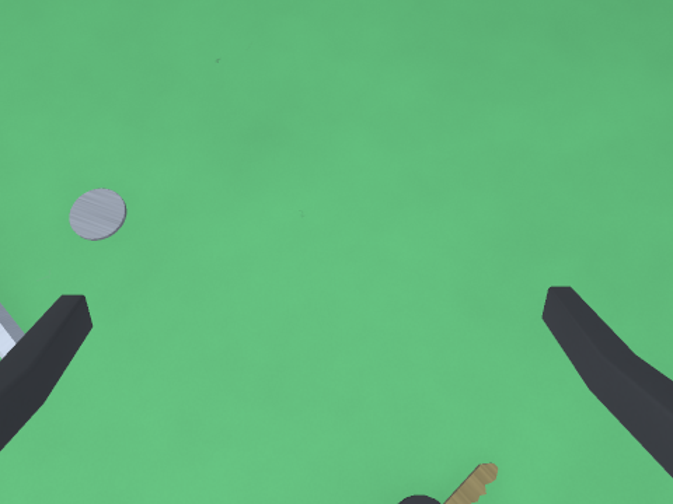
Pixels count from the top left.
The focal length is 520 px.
- fingertips to the coin along approach axis: 7.9 cm
- pre-approach TCP alignment for pixel (474, 349): Right 5.2 cm; down 4.3 cm
- the coin offset from gripper (L/R): Left 8.2 cm
- lateral and vertical end effector move to pixel (94, 76): Left 9.3 cm; up 3.1 cm
- range to pixel (474, 349): 17.6 cm
